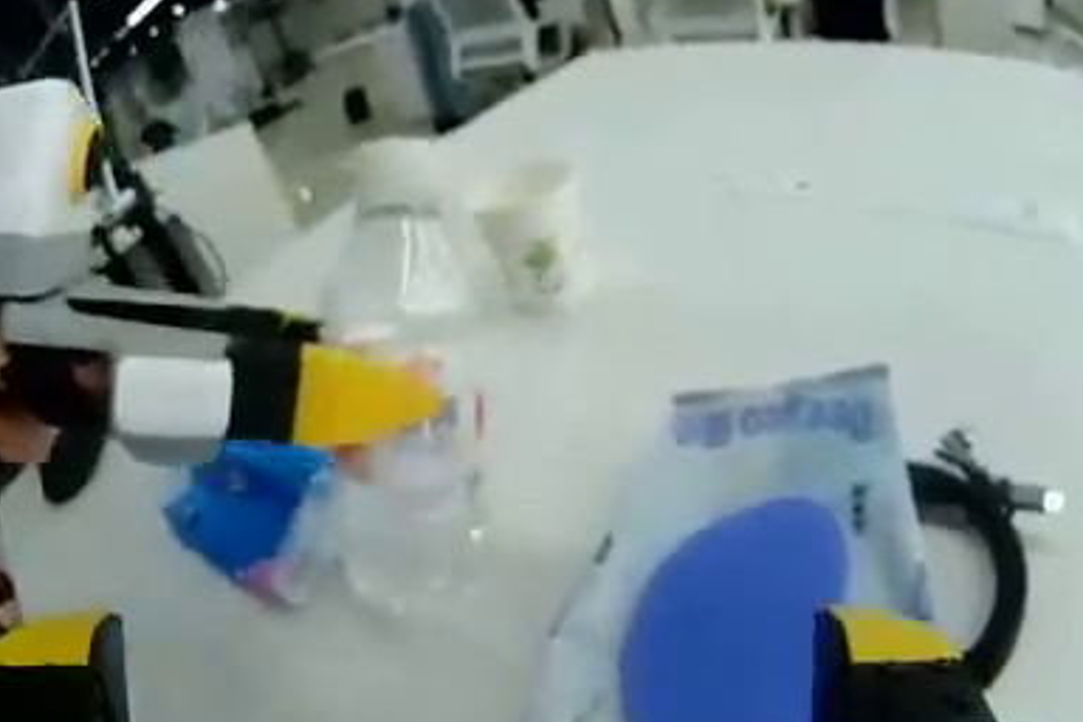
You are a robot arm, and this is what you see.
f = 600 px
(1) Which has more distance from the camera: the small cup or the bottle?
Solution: the small cup
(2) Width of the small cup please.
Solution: 56 millimetres
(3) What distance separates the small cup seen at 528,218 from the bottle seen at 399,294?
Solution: 182 millimetres
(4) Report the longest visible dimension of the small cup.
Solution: 92 millimetres
